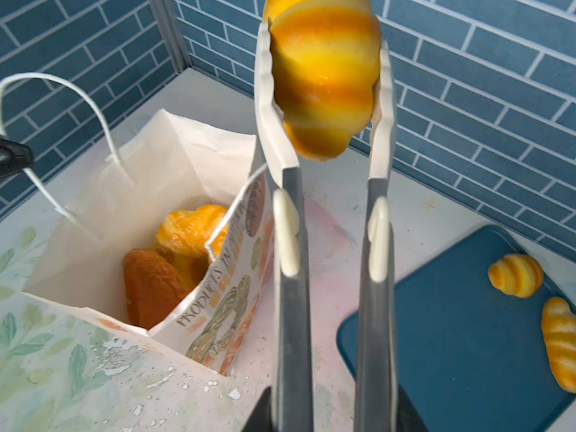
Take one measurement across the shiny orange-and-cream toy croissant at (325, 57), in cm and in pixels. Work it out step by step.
Actual span: about 4.5 cm
Opposite edges: (273, 64), (379, 50)
Apparent span = sqrt((379 - 273)^2 + (64 - 50)^2) = 107 px
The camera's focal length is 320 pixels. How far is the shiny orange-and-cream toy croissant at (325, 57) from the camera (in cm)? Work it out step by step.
Depth = focal length * actual span / apparent span = 320 * 4.5 / 107 = 13.5 cm
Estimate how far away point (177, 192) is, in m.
0.397
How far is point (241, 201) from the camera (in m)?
0.299
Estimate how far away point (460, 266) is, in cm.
57.5
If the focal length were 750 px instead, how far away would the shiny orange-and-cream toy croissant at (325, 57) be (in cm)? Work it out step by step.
Depth = focal length * actual span / apparent span = 750 * 4.5 / 107 = 31.5 cm
